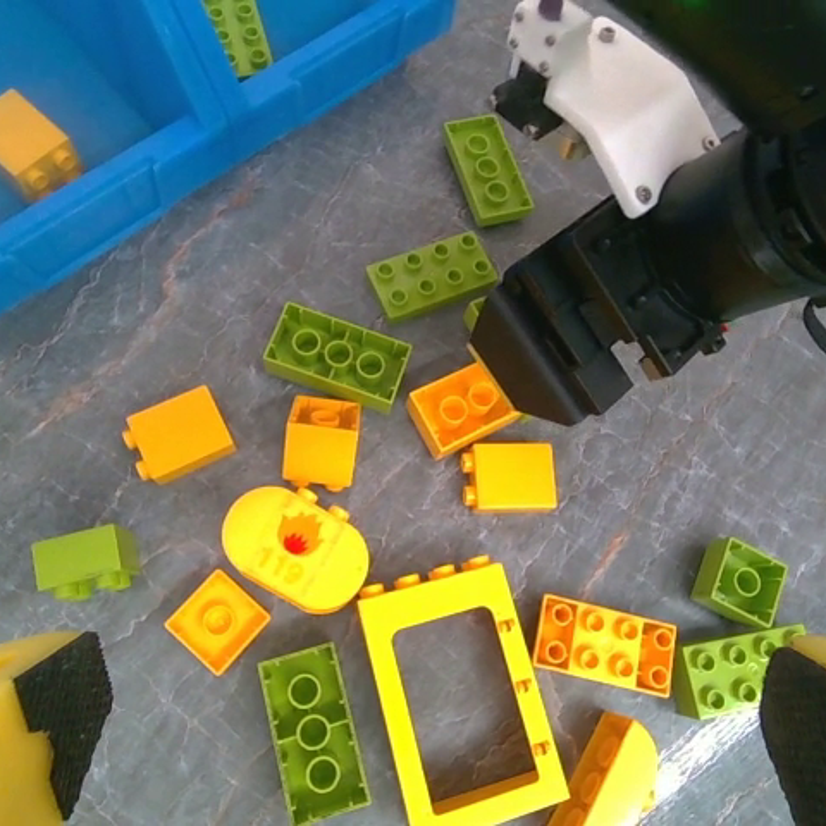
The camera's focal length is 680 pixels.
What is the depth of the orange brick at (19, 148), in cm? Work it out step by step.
True size ≈ 3.2 cm
Endpoints: (0, 167), (48, 121)
Apparent size = √((48 − 0)² + (167 − 121)²) = 66 px
Distance = focal length × true size / apparent size = 680 × 3.2 / 66 = 33.0 cm
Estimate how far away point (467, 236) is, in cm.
35.9
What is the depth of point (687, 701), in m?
0.305
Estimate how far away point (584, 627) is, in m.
0.299
